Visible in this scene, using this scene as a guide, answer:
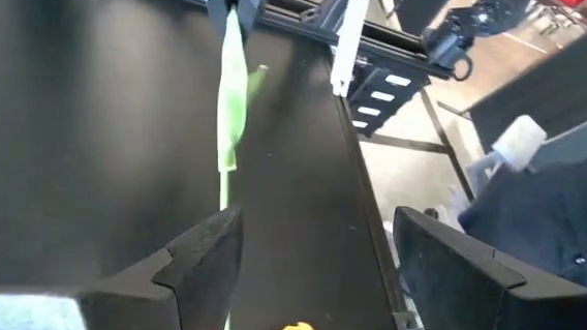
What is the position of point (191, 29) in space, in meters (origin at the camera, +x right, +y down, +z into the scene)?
(-0.121, -0.161, 0.397)

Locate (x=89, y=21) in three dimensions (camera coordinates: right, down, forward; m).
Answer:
(-0.209, -0.147, 0.339)

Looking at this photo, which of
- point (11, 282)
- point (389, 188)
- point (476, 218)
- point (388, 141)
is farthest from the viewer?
point (388, 141)

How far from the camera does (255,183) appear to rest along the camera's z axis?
327mm

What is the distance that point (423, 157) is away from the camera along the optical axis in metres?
1.913

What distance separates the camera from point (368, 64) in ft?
1.812

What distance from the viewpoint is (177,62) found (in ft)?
1.187

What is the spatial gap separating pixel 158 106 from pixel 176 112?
0.67 inches

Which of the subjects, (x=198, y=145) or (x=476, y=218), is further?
(x=476, y=218)

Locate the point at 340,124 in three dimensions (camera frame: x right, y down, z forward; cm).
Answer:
(6.0, -5.1, 42.8)

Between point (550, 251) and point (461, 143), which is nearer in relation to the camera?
point (550, 251)

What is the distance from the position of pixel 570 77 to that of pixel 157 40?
219.3 centimetres

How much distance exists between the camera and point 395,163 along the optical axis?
5.843 ft

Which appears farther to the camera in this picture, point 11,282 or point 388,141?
point 388,141

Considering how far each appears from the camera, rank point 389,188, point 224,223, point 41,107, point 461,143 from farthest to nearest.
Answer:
point 461,143 > point 389,188 > point 41,107 > point 224,223

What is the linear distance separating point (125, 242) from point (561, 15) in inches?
196.06

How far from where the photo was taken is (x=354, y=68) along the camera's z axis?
22.05 inches

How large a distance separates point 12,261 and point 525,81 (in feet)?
8.220

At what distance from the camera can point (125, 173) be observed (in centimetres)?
27.6

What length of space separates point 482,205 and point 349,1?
2.311 feet

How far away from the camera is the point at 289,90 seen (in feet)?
1.373

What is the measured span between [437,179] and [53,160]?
6.217ft

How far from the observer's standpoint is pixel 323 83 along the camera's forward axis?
45.7cm
